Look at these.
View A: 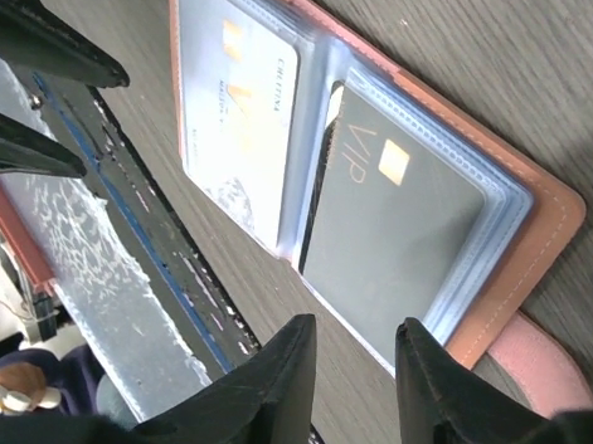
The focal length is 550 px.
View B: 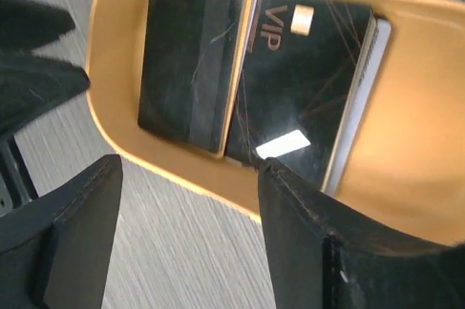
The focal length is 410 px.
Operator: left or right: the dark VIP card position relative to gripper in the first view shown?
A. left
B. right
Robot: B.
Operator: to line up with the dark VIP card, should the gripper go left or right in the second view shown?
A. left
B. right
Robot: B.
